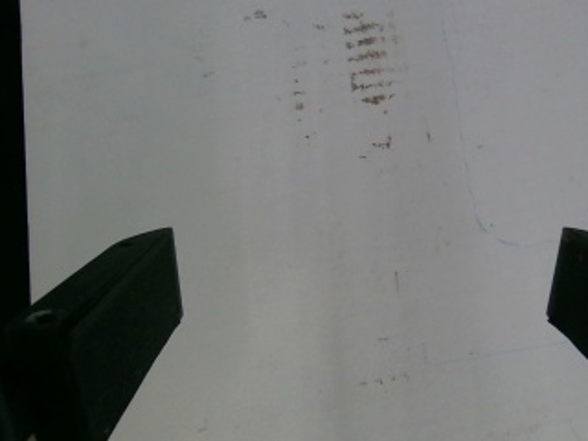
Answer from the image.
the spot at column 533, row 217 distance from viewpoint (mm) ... 275
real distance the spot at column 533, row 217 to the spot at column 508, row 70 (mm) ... 113
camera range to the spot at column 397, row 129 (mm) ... 282
